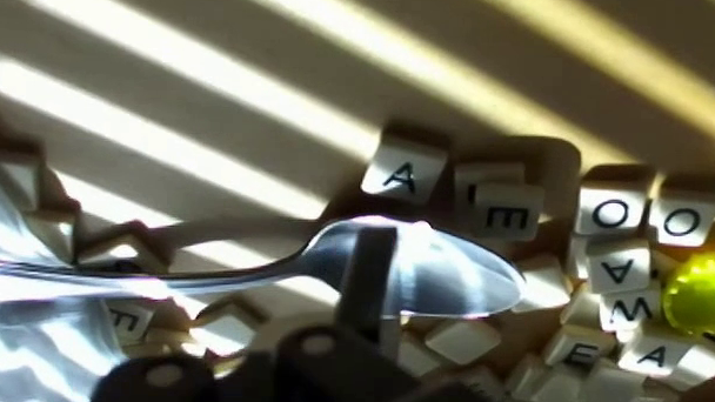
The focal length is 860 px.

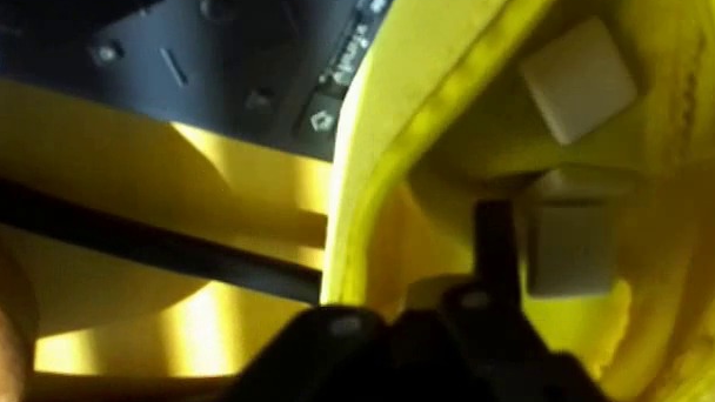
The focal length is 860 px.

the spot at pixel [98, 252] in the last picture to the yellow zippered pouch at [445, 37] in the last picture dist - 8.8 cm
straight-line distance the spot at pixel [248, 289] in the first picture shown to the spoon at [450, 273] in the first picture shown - 6.7 cm
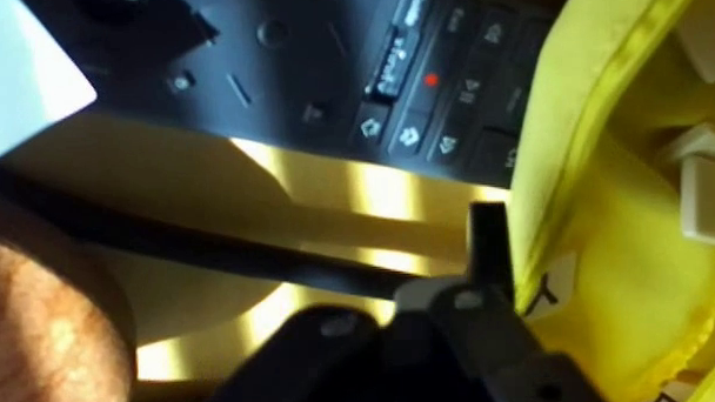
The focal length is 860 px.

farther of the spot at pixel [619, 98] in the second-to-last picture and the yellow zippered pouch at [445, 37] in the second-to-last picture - the spot at pixel [619, 98] in the second-to-last picture
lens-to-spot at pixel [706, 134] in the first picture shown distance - 22.1 cm
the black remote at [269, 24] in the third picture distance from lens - 15.5 cm
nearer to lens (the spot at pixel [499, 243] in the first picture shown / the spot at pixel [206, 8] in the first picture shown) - the spot at pixel [206, 8] in the first picture shown
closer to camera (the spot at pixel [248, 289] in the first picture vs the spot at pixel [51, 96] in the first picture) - the spot at pixel [51, 96] in the first picture
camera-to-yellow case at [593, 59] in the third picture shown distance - 14.4 cm
